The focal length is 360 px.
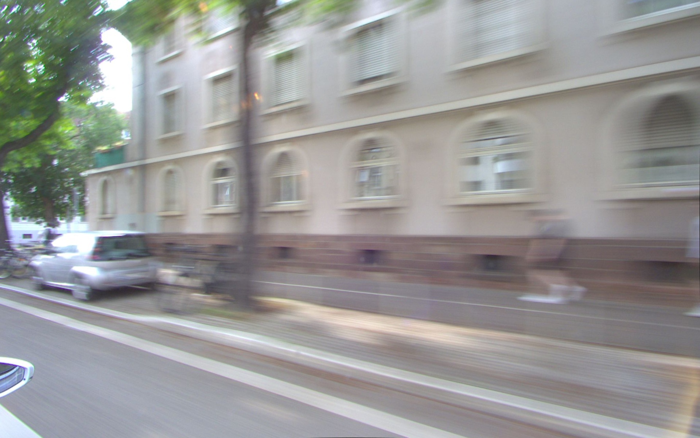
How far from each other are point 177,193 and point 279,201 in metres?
5.37

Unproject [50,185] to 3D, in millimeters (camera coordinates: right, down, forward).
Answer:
(-21192, -2690, 25273)

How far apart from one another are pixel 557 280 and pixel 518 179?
2.46m

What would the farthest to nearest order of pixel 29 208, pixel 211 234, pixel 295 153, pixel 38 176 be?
1. pixel 29 208
2. pixel 38 176
3. pixel 211 234
4. pixel 295 153

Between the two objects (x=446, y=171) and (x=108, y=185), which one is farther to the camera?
(x=108, y=185)

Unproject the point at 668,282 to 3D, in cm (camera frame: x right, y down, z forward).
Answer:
(569, 98, 641)

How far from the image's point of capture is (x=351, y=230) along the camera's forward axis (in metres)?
9.86

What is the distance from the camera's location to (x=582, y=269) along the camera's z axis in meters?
6.95

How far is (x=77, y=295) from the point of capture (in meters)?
8.24

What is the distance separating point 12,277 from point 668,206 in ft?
55.3

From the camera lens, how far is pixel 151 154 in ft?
49.7

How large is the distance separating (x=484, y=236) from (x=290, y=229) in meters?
5.73

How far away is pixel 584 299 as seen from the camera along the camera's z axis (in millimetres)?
6895

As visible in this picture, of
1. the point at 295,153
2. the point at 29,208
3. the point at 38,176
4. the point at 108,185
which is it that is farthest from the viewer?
the point at 29,208

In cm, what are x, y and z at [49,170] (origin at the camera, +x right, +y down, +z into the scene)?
(-2026, -356, 2411)

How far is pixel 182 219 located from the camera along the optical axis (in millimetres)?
14049

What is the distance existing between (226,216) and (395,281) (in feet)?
22.3

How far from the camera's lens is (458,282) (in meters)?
8.20

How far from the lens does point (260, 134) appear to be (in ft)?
20.0

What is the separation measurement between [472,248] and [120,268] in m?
7.90

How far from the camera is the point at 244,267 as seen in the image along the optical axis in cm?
576

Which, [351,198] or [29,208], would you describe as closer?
[351,198]

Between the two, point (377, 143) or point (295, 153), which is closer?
point (377, 143)
